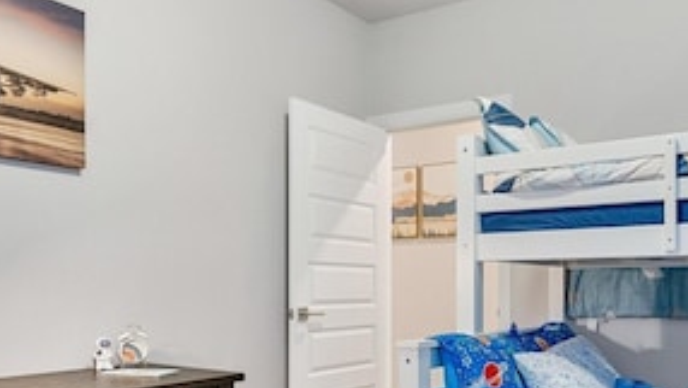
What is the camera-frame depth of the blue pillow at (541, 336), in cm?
268.4
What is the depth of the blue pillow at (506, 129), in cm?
248.5
